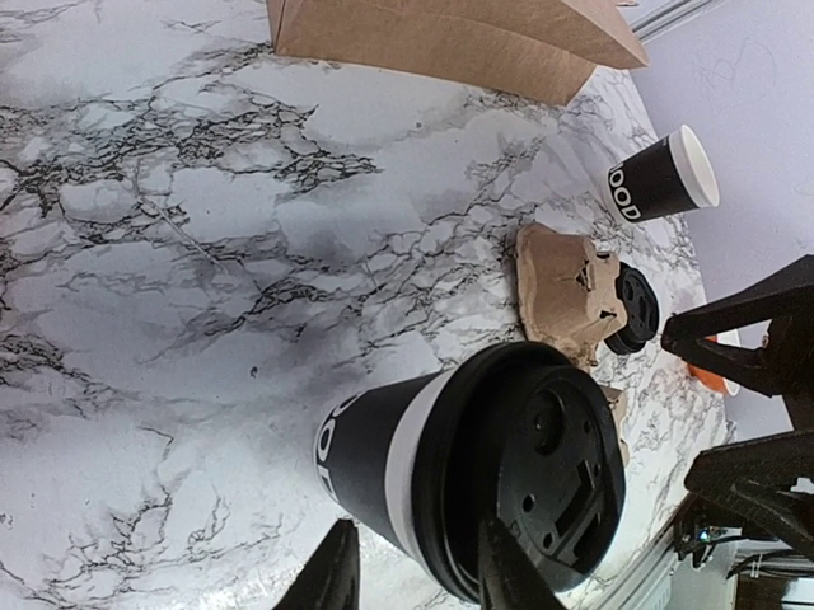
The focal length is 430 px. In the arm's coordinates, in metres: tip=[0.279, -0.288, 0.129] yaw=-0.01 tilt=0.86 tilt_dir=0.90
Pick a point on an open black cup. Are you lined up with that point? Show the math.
Open black cup: at (655, 184)
Where the gripper would land, going straight down: (275, 469)
Gap right in the picture ≈ 0.320 m
Gap up in the picture ≈ 0.225 m
Picture right, in the arm's axes = (cos(yaw), sin(yaw)) = (cos(-0.01), sin(-0.01)) = (1.000, -0.010)
Picture up, in the arm's axes = (-sin(yaw), cos(yaw)) = (0.010, 1.000)
Move = gap right × picture right + gap up × picture up = 0.320 × (1.000, -0.010) + 0.225 × (0.010, 1.000) = (0.322, 0.222) m
New position = tip + move = (0.279, -0.288) + (0.322, 0.222) = (0.601, -0.066) m
Length of the move = √(0.322² + 0.222²) = 0.391 m
Lined up (within 0.02 m)? 0.391 ≥ 0.02, so no
